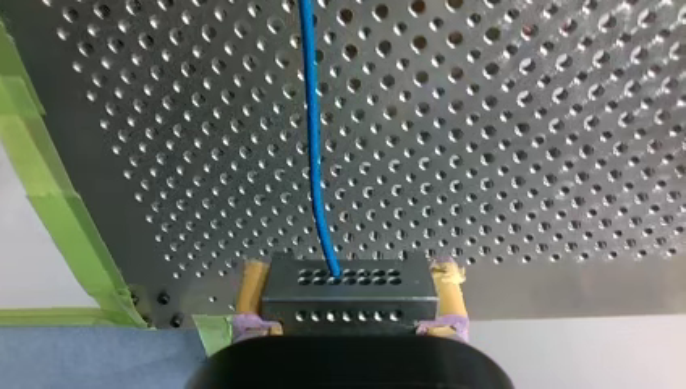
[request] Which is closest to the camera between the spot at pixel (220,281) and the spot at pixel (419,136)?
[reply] spot at pixel (419,136)
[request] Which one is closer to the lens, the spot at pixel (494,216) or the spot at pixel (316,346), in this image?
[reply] spot at pixel (316,346)
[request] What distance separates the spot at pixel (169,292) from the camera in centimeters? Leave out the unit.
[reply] 42.2
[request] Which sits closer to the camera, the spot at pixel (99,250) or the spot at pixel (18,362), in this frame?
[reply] spot at pixel (99,250)
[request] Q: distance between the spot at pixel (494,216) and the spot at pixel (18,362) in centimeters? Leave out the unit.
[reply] 50.1
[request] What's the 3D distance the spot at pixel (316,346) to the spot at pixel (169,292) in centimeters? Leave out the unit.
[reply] 37.3
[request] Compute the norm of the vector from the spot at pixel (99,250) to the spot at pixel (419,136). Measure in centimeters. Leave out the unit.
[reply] 27.3
